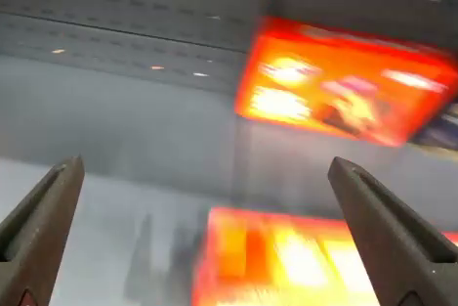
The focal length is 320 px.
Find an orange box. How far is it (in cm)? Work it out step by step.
Position in the image: (342, 83)
Edges: (343, 135), (363, 34)
Apparent size = sqrt((363 - 343)^2 + (135 - 34)^2) = 103 px
Real size ≈ 11.6 cm
Distance from the camera = focal length * real size / apparent size = 320 * 11.6 / 103 = 36.0 cm
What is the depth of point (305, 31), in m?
0.340
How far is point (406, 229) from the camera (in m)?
0.089
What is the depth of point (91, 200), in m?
0.314
